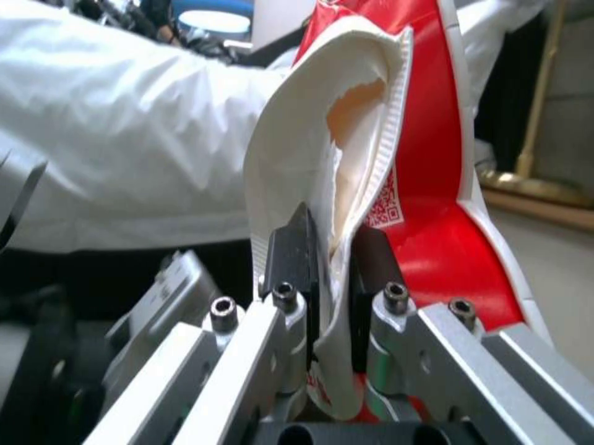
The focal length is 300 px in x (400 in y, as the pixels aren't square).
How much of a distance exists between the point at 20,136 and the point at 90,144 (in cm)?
7.4

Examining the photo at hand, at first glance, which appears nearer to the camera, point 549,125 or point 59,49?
point 59,49

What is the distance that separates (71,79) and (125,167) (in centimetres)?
12.3

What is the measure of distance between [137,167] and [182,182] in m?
0.064

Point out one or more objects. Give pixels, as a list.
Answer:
- wrapper (434,186)

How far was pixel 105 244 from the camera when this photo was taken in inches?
17.12

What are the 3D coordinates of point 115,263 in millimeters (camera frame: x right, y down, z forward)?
(-272, 46, 448)

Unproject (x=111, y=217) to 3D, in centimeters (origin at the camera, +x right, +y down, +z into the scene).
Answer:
(-26.7, -0.6, 42.9)

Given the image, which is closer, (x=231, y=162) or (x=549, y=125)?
(x=231, y=162)

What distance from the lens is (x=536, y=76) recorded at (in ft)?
2.071

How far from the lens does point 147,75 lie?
0.468 m

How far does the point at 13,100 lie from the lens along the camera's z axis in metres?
0.383

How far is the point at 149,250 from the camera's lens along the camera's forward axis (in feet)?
1.504

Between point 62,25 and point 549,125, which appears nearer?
point 62,25

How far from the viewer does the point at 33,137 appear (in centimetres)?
38.5

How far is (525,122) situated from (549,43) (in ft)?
0.389

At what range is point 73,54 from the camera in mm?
426

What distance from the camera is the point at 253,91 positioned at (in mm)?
496
